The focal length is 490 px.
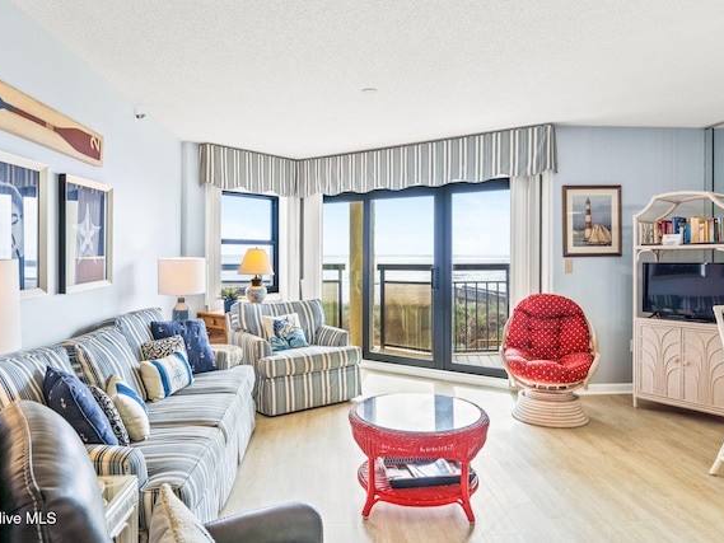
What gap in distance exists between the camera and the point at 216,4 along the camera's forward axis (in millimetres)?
2330

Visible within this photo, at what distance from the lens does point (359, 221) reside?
5.82 m

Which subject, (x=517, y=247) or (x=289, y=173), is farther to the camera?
(x=289, y=173)

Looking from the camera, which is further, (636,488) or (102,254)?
(102,254)

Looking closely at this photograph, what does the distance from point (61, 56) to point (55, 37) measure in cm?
12

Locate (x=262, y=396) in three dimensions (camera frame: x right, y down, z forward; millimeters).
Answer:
(-802, 1006, 3934)

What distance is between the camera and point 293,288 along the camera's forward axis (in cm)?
590

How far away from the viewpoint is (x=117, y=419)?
206 centimetres

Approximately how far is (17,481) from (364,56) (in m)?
2.79

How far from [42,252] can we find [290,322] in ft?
7.48

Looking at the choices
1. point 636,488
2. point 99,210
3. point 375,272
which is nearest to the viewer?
point 636,488

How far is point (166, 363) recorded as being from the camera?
9.70 ft

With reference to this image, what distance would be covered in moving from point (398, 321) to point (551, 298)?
1.83 meters

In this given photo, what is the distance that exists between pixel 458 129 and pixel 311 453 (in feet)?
10.4

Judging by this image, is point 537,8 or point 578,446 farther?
point 578,446

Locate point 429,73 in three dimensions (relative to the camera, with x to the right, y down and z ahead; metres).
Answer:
(0.44, -1.29, 3.21)

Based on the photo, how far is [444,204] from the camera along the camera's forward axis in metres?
5.27

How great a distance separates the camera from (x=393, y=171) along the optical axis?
536cm

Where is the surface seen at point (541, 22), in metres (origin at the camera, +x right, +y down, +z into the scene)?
(0.92, -1.28, 2.55)

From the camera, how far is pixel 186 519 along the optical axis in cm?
96

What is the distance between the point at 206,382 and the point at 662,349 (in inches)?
141

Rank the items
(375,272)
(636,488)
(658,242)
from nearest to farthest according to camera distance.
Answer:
(636,488), (658,242), (375,272)

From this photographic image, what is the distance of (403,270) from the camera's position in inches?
219
